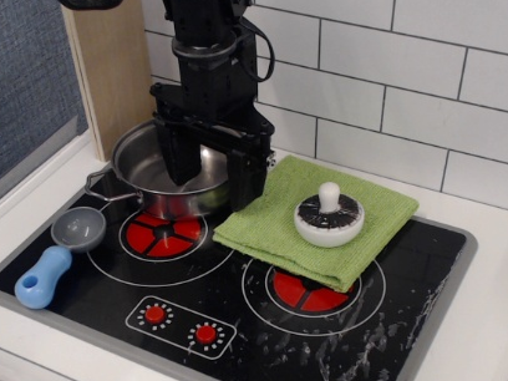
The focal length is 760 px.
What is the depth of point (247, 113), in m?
0.48
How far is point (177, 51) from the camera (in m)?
0.45
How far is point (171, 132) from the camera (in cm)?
51.5
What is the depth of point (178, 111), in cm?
51.8
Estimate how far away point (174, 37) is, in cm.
46.7
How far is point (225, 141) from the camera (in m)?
0.49
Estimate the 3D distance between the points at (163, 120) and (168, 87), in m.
0.02
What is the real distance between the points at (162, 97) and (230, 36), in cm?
6.8
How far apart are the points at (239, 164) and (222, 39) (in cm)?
7.7
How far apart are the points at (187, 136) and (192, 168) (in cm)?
3.6
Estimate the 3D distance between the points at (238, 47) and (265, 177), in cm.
8.7
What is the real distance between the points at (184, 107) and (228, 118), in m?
0.03
